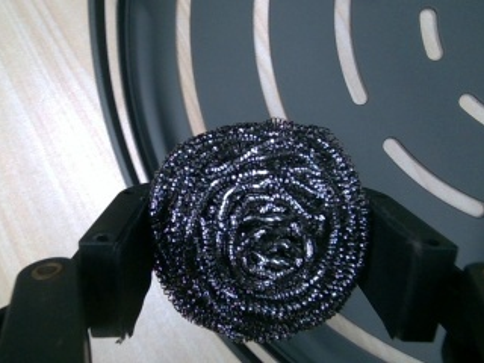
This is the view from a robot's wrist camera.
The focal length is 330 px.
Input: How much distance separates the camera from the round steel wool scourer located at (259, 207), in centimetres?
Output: approx. 6.6 centimetres
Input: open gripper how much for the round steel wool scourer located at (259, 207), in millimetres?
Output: approx. 46 millimetres
